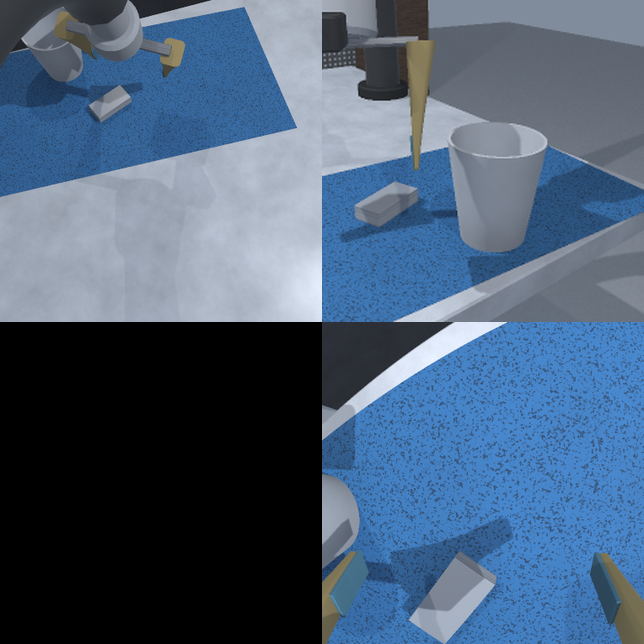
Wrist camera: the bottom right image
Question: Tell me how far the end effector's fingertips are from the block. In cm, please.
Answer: Approx. 6.5cm.

